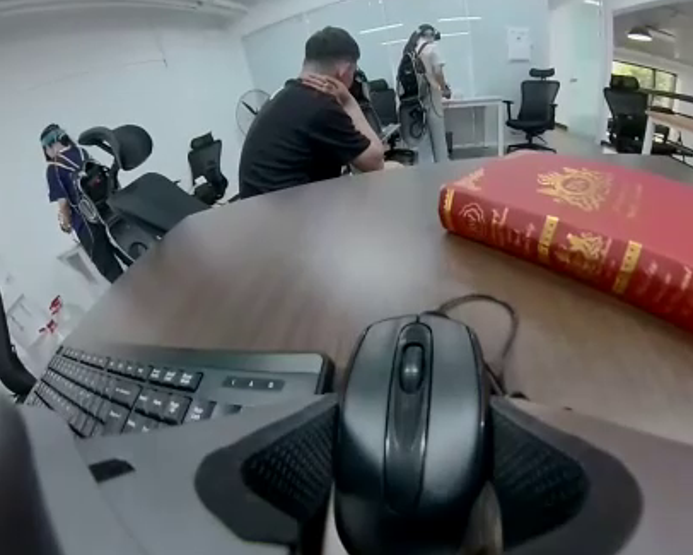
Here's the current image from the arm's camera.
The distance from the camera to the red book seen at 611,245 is 4 inches.
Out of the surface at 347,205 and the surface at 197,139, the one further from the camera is the surface at 197,139.
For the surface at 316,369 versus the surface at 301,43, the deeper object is the surface at 301,43.
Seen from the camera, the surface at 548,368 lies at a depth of 4 inches.
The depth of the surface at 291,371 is 6 inches.
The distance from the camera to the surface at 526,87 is 86 inches.
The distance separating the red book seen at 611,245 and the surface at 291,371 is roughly 8 inches.
